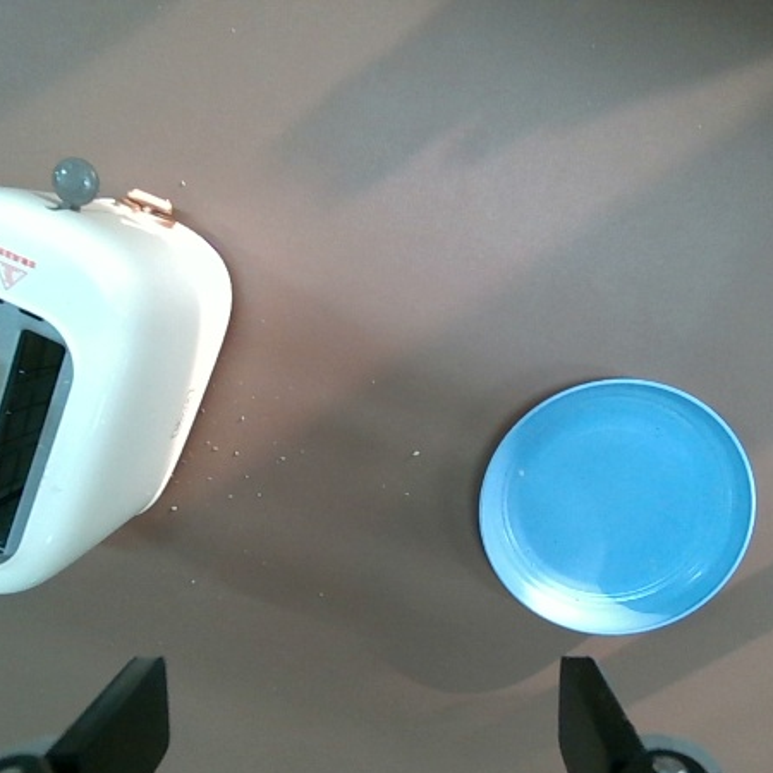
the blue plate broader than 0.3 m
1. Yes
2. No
2
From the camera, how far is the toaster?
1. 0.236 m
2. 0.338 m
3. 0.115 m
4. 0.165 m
2
